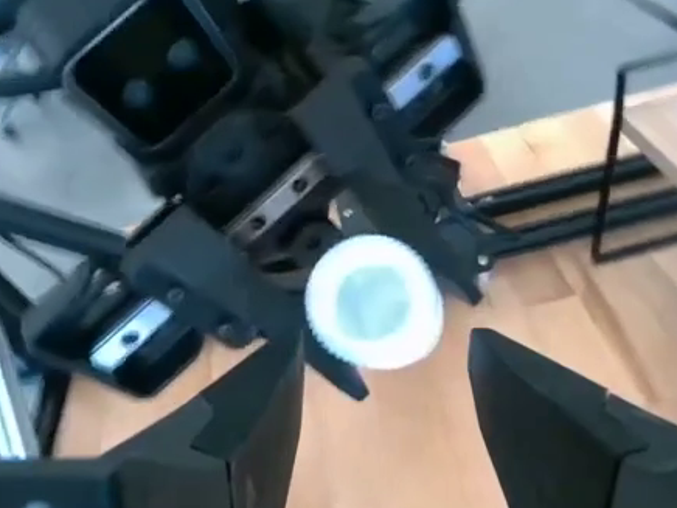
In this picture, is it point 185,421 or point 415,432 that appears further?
point 415,432

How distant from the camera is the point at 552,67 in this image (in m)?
2.236

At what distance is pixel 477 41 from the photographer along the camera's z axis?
2.519m

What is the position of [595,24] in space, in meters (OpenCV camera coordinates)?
(1.264, -1.129, 2.403)

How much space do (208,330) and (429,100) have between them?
11.9 cm

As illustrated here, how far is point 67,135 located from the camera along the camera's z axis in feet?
8.327

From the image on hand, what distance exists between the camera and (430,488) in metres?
0.347

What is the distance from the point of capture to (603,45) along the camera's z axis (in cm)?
226.7

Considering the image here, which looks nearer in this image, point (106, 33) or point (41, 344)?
point (106, 33)

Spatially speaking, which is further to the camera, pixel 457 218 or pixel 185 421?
pixel 457 218

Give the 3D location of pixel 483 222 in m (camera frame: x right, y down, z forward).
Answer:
(0.140, -0.030, 0.479)

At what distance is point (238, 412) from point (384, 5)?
0.478 feet

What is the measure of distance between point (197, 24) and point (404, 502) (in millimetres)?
323

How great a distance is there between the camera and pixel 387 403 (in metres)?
0.397

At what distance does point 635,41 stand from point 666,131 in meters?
2.397

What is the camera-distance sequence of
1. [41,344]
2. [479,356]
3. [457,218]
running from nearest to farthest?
[479,356] < [41,344] < [457,218]

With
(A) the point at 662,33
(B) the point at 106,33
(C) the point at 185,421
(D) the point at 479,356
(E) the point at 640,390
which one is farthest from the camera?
(A) the point at 662,33

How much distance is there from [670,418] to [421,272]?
0.062 m

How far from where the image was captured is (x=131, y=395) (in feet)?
0.615

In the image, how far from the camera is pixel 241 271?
5.73 inches

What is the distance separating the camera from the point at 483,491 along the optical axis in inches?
13.30

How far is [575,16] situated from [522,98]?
2.582 ft

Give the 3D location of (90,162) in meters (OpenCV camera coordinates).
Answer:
(-1.141, -0.421, 2.300)
